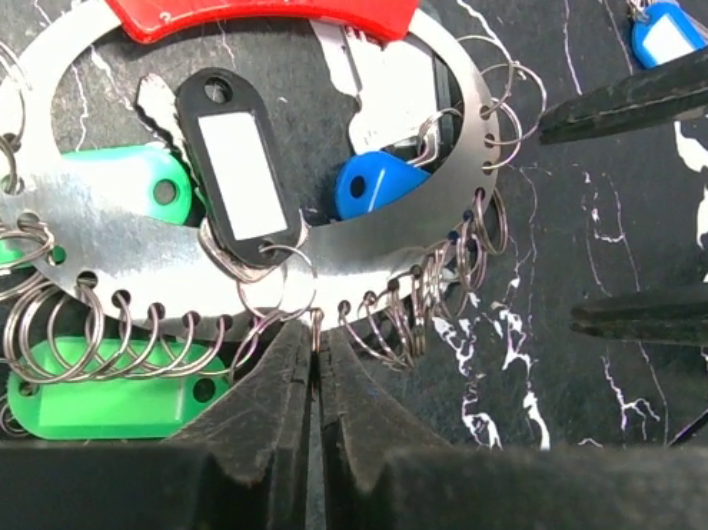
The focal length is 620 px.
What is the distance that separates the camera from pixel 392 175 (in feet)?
0.524

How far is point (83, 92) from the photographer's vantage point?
0.131 meters

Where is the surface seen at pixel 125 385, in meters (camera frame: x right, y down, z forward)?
(-0.050, 0.026, 0.132)

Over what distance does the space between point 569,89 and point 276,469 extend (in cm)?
18.5

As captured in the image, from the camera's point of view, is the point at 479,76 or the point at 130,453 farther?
the point at 479,76

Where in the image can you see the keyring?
[158, 253]

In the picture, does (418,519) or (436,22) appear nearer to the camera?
(418,519)

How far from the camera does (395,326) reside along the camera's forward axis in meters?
0.167

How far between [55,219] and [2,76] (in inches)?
1.26

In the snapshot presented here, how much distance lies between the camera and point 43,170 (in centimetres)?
12.0

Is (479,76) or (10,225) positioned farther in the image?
(479,76)

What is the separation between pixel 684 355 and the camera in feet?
0.840

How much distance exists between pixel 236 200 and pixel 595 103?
77 mm

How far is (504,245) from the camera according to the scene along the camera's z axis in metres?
0.196

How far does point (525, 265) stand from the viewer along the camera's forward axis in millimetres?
205

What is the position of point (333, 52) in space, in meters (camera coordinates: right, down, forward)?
(-0.005, -0.056, 0.163)

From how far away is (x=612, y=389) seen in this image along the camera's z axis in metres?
0.232

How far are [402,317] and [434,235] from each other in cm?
2.4
